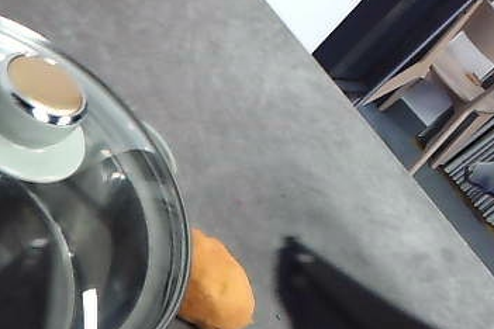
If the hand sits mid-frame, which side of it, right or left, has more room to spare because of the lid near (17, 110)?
right

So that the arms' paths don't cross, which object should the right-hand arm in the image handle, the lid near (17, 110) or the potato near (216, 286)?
the potato

